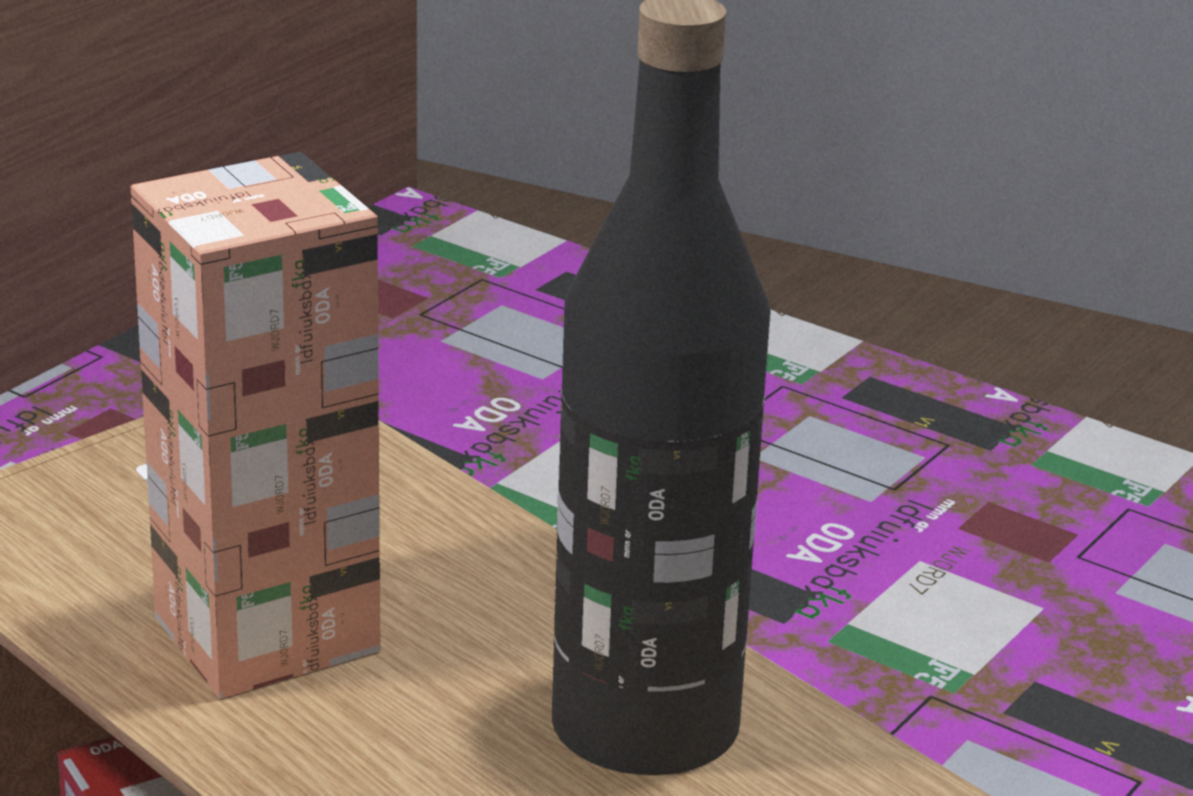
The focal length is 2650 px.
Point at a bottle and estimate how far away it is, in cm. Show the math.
Position in the image: (661, 433)
Endpoints: (562, 383), (764, 390)
Size in the image = sqrt((764 - 562)^2 + (390 - 383)^2) = 202 px
Physical size: about 7.4 cm
Distance from the camera = focal length * physical size / size in the image = 2650 * 7.4 / 202 = 97.1 cm
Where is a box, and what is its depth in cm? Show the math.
Position in the image: (261, 418)
Endpoints: (251, 161), (280, 680)
Size in the image = sqrt((280 - 251)^2 + (680 - 161)^2) = 520 px
Physical size: about 21.1 cm
Distance from the camera = focal length * physical size / size in the image = 2650 * 21.1 / 520 = 107.5 cm
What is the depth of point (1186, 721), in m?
1.568
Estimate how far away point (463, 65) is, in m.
4.254
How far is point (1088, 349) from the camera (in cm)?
385.8
